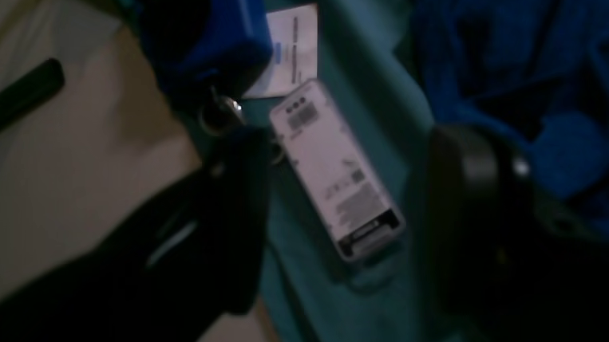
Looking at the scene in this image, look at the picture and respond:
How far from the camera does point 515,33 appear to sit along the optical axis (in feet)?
0.84

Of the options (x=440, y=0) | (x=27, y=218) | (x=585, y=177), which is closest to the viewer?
(x=585, y=177)

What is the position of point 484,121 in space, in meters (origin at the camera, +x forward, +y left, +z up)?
(0.259, -0.112, 0.031)

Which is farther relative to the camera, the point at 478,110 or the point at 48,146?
the point at 48,146

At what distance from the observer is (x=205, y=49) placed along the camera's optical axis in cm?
34.7

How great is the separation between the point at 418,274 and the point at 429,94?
4.82 inches

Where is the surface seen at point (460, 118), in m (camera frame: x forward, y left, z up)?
(0.271, -0.101, 0.034)

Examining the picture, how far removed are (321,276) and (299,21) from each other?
0.20 m

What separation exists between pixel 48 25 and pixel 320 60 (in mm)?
327

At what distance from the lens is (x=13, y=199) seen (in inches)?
18.96

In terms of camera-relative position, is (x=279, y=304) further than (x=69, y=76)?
No

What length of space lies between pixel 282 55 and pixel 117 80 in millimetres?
178

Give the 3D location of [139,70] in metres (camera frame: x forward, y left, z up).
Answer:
(0.429, 0.148, 0.091)

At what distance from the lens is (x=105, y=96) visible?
1.457 feet

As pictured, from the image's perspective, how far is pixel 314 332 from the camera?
0.30m

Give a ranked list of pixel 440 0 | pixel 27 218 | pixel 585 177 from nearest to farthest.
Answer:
pixel 585 177 → pixel 440 0 → pixel 27 218

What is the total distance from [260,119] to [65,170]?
0.727 feet

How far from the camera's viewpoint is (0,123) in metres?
0.51

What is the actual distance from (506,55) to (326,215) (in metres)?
0.16

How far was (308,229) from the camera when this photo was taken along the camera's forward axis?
1.047 ft

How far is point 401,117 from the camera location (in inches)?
11.77

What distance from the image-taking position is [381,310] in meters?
0.28

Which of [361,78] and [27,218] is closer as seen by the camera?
[361,78]
